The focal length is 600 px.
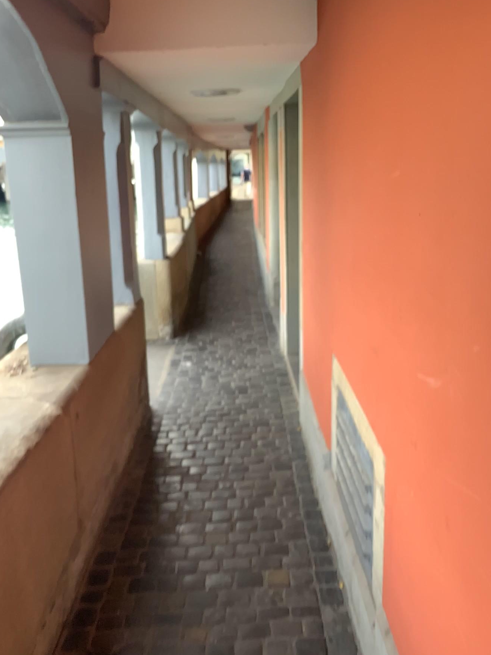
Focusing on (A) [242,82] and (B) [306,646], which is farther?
(A) [242,82]

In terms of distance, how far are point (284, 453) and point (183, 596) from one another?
120cm

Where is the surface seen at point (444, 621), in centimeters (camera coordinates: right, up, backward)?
(38, -56, -115)

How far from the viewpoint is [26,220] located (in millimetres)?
2413

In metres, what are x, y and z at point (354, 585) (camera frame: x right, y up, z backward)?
(0.38, -0.90, -2.12)

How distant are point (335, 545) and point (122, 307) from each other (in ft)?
5.88

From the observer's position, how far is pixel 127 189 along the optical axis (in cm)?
343

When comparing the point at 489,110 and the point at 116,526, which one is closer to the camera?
the point at 489,110

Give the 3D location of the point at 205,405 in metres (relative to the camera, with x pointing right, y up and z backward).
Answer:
(-0.26, -0.52, -4.01)

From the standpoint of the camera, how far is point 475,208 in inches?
35.9

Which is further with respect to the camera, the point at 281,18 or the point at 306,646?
the point at 281,18

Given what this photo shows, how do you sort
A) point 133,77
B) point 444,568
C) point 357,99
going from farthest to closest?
point 133,77 > point 357,99 > point 444,568

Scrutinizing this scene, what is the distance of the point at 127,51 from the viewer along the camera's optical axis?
2.63 m

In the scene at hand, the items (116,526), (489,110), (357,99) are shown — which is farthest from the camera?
(116,526)

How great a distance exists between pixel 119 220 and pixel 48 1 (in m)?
1.51

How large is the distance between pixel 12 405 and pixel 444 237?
1604 mm

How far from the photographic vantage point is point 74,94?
2.27 metres

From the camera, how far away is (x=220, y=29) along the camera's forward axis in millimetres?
2597

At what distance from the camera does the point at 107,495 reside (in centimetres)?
274

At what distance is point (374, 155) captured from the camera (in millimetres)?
1606

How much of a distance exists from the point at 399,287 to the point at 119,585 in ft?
5.24

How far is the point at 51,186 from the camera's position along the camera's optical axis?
7.80 feet

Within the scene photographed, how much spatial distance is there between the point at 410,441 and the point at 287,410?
2517mm
